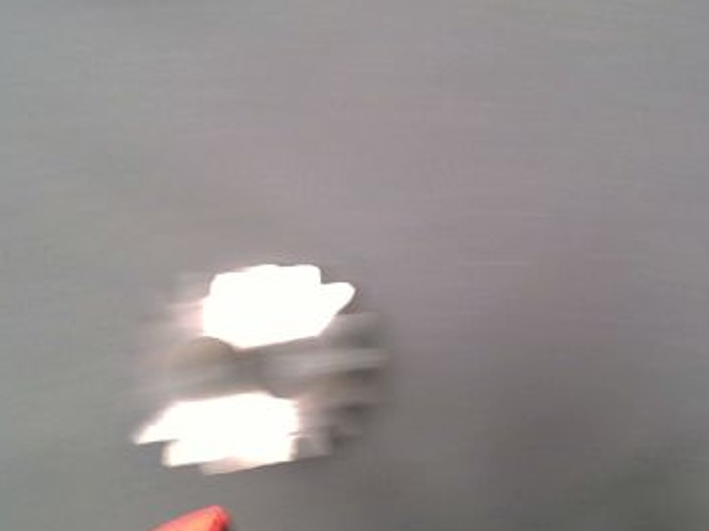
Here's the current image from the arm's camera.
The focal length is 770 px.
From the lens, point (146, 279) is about 17.9 centimeters away.
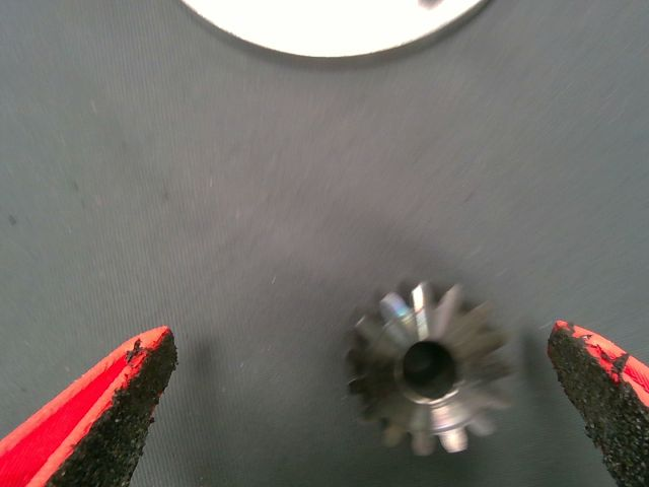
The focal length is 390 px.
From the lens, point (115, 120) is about 12.6 centimeters away.
